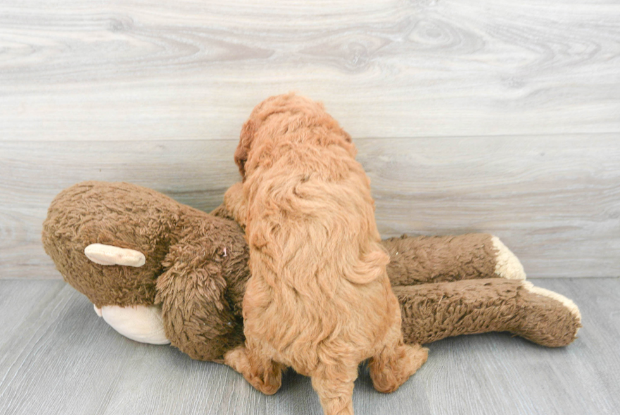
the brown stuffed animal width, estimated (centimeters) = 16.7
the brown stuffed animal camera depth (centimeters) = 58.1
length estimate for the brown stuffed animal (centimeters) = 62.0
